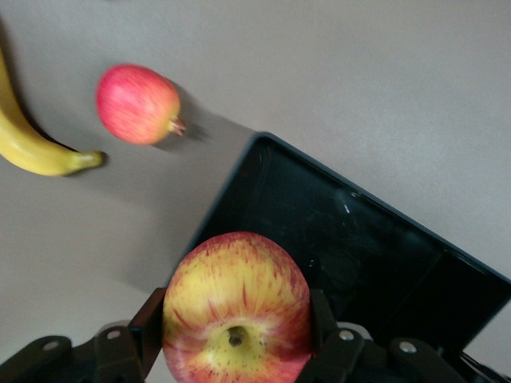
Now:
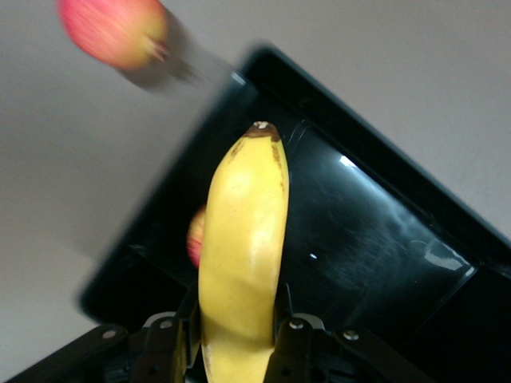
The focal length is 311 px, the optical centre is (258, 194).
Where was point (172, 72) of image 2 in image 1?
[184, 134]
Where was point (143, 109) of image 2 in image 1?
[164, 166]
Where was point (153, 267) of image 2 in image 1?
hidden
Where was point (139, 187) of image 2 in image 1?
[169, 227]
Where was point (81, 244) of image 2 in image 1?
[127, 276]
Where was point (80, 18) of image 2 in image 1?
[117, 119]
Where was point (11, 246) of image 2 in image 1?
[69, 285]
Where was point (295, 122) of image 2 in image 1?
[288, 162]
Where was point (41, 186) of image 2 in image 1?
[87, 235]
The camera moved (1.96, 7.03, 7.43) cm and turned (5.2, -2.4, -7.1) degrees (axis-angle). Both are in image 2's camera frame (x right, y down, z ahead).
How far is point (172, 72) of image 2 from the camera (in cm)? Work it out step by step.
In image 1: (184, 134)
Lens distortion: small
Without the rotation = (184, 134) rotated by (-5.2, 2.4, 7.1) degrees = (205, 156)
Shift in y = 156 - 72 = 84 px
Pixels from centre = 156 - 194 = -38 px
Depth = (focal length * move down - pixels from centre * move ahead) / shift = (311 * 7.03 - (-38) * 7.43) / 84 = (2186.33 - (-282.34)) / 84 = 2468.67 / 84 = 29.4 cm
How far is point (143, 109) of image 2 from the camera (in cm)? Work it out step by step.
In image 1: (164, 166)
Lens distortion: small
Without the rotation = (164, 166) rotated by (-5.2, 2.4, 7.1) degrees = (181, 184)
Shift in y = 184 - 109 = 75 px
Pixels from centre = 184 - 194 = -10 px
Depth = (focal length * move down - pixels from centre * move ahead) / shift = (311 * 7.03 - (-10) * 7.43) / 75 = (2186.33 - (-74.3)) / 75 = 2260.63 / 75 = 30.1 cm
